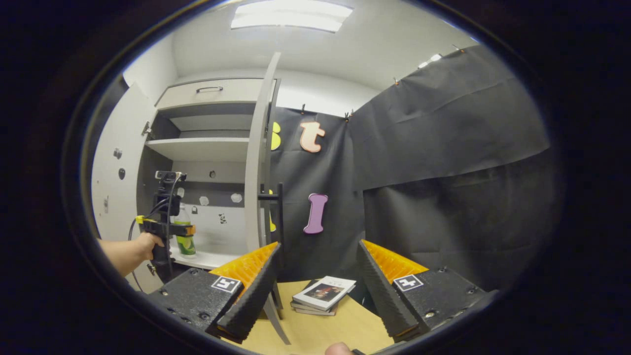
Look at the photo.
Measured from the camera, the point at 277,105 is 111cm away.
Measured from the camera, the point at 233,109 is 49cm away.
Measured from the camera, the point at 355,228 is 105cm away.
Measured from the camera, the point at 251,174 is 18cm away.
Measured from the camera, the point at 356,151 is 112cm away.
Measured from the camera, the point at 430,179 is 58cm away.
